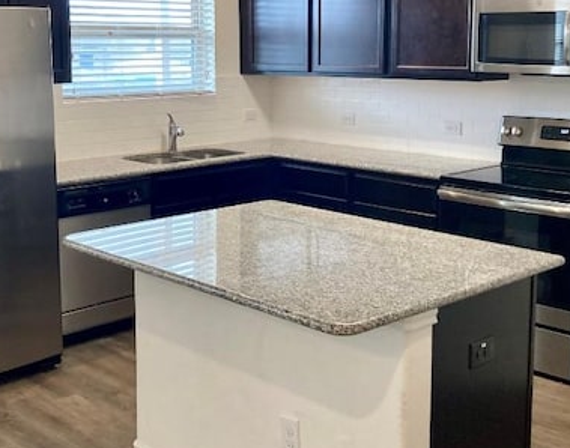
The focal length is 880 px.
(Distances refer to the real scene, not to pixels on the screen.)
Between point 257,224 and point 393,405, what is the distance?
1119 millimetres

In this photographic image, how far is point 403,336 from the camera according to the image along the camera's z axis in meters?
2.38

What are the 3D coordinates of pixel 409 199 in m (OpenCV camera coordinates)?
(0.68, -0.14, 4.83)

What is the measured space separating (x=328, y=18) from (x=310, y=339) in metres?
3.21

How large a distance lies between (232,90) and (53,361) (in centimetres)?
242

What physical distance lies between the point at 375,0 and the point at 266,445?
309cm

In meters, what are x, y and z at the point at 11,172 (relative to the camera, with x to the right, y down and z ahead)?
(-1.28, -0.25, 4.18)

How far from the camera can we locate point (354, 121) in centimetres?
584

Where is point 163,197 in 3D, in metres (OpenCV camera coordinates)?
(-0.69, -0.15, 5.06)

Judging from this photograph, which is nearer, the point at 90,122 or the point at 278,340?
the point at 278,340

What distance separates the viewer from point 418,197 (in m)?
4.78

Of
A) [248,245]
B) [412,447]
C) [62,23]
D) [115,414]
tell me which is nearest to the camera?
[412,447]

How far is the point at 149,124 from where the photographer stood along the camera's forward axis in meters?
5.68

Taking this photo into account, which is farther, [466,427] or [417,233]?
[417,233]

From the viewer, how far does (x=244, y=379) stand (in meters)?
2.94

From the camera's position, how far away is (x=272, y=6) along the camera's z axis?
5.81 m

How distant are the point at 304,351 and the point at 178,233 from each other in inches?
31.2

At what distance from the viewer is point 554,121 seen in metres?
4.68

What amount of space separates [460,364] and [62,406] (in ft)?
6.85

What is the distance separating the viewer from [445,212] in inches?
181

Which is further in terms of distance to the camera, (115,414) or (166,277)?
(115,414)

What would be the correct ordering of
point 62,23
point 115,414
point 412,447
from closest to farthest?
1. point 412,447
2. point 115,414
3. point 62,23

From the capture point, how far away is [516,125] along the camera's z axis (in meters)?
4.85
